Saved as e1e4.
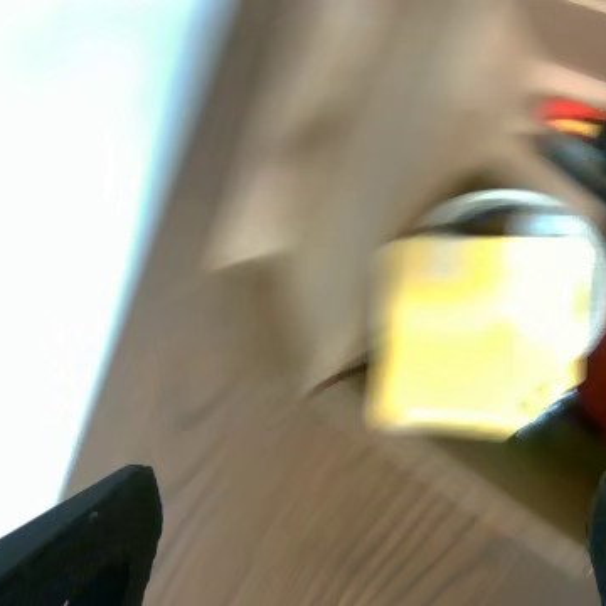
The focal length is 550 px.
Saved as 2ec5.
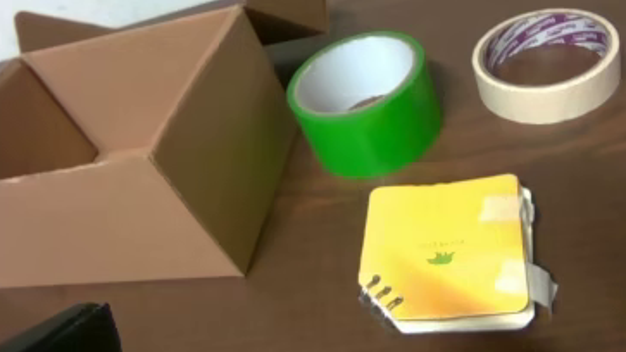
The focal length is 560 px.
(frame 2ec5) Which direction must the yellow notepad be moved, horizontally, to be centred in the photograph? left
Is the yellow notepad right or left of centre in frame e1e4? right
